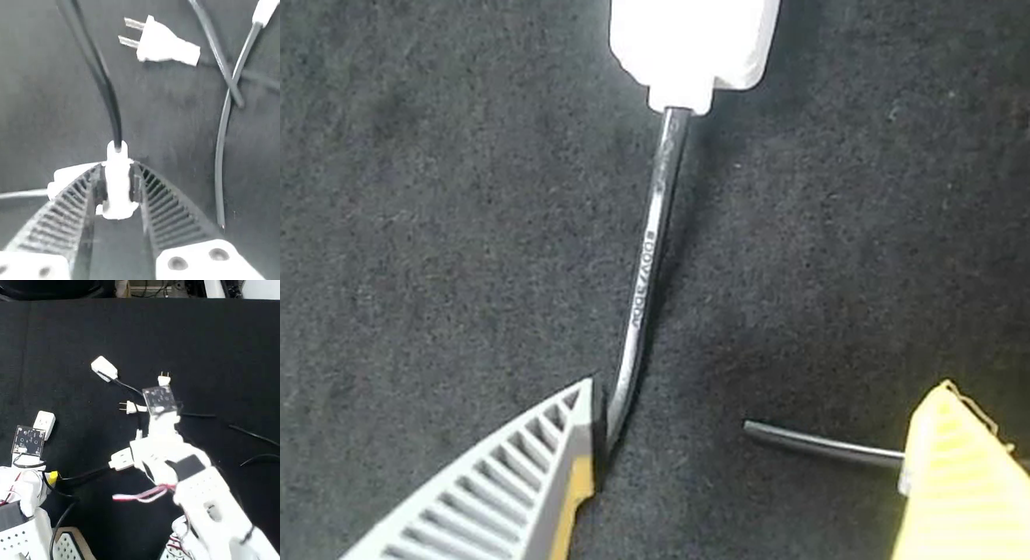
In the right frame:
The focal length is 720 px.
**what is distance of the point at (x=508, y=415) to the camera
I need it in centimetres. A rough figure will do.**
Approximately 16 centimetres.

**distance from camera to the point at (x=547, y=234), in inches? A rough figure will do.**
Approximately 6 inches.

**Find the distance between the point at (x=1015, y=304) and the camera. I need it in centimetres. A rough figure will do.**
Approximately 13 centimetres.

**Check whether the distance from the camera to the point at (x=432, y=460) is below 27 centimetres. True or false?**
True.

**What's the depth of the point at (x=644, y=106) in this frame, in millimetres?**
Approximately 153 millimetres.

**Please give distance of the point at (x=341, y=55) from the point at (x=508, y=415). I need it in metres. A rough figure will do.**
Approximately 0.10 metres.

